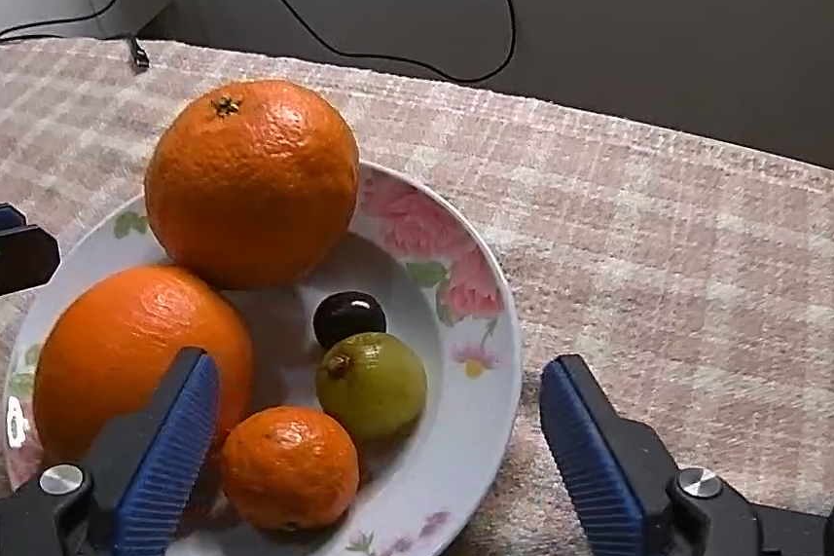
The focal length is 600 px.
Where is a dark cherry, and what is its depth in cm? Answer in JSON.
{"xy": [341, 315], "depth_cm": 19.7}
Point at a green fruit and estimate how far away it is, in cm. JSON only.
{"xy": [368, 377], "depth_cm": 16.9}
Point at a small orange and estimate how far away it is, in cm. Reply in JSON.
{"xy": [286, 465], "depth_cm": 14.6}
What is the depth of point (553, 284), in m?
0.22
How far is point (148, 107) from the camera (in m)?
0.34
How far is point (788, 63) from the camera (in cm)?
45.2
